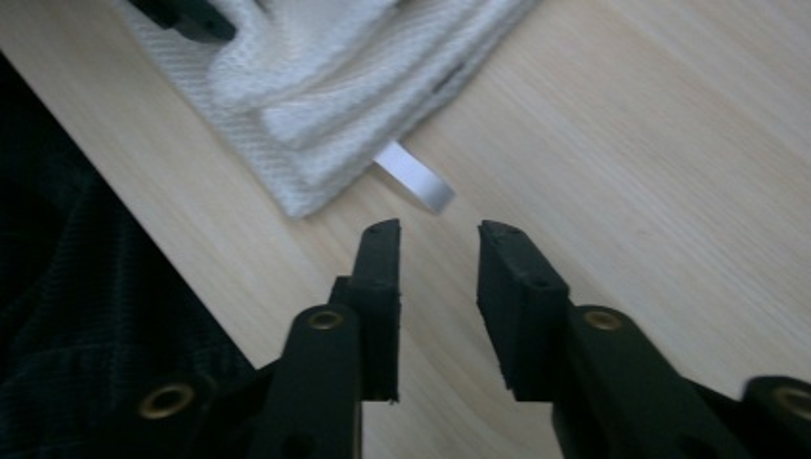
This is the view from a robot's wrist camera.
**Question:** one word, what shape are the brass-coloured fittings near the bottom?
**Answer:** Round

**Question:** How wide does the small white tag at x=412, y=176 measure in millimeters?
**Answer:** Probably around 11 mm.

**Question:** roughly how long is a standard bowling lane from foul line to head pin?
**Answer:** About 18 metres (60 feet)

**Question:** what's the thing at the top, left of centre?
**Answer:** It's a folded, textured white cloth that looks like a towel.

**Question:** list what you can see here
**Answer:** A folded white towel with a small tag, a light wood-grain surface, dark ribbed fabric at the left, black gripper jaws at the bottom and part of another dark object at the top left.

